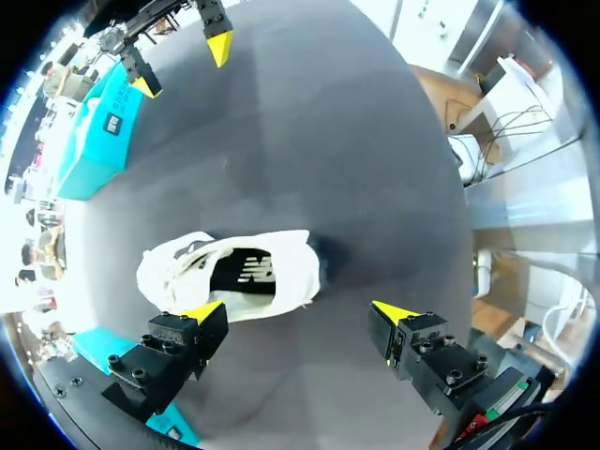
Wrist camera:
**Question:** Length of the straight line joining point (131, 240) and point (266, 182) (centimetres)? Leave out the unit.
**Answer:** 31.1

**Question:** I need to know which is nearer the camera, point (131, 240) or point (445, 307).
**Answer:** point (445, 307)

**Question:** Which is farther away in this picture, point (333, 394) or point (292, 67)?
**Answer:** point (292, 67)

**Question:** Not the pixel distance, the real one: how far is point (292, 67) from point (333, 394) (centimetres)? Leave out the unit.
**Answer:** 56.4

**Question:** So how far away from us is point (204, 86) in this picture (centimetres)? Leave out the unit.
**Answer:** 29.5

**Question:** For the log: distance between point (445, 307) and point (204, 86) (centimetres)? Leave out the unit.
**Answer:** 58.8

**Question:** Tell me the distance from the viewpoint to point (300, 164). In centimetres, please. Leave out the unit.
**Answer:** 26.0

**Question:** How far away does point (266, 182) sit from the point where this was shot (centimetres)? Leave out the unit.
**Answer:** 26.5

